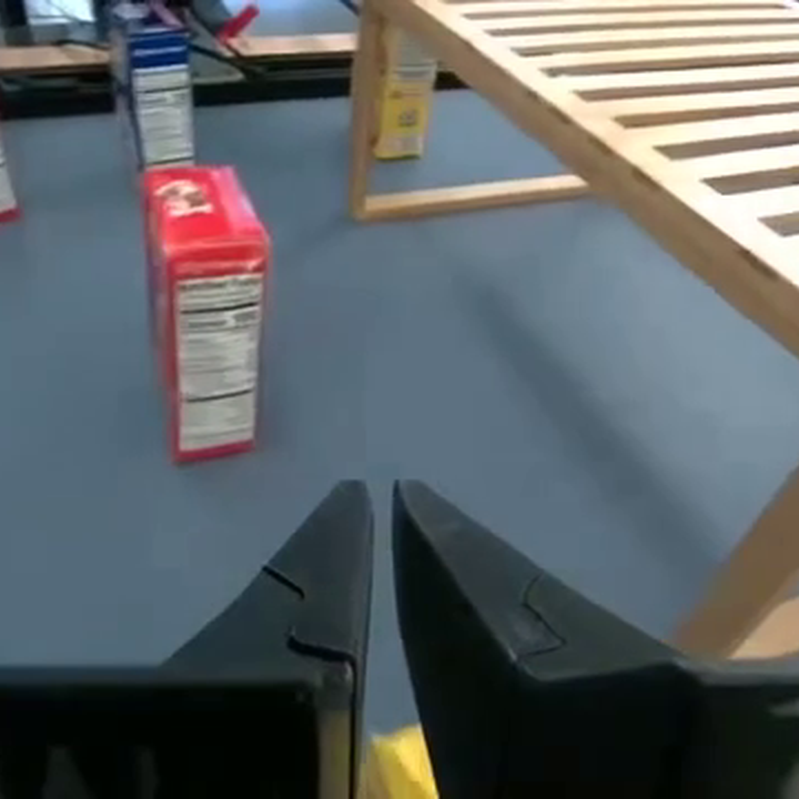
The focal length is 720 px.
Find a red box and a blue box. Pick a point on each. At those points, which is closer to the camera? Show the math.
Red box: pixel (209, 247), depth ≈ 28.1 cm
Blue box: pixel (149, 69), depth ≈ 47.0 cm
Depths: 28.1 < 47.0
Closer: red box
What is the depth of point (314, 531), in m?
0.086
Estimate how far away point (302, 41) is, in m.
0.732
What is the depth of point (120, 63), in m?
0.498
